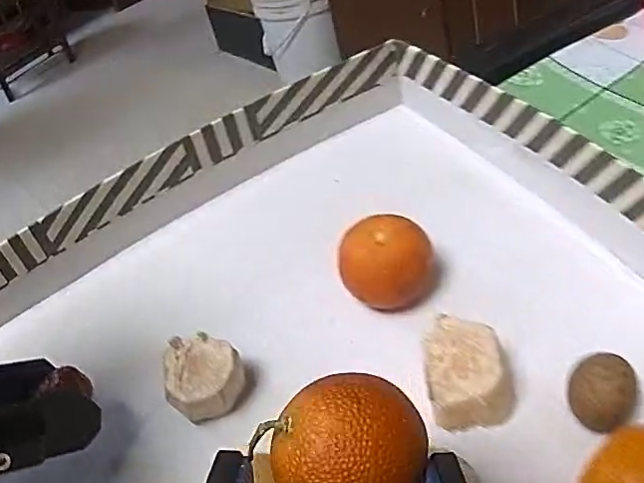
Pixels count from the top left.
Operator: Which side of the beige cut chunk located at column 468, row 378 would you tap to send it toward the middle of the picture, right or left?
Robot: Right.
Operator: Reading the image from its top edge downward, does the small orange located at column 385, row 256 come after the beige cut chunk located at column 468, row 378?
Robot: No.
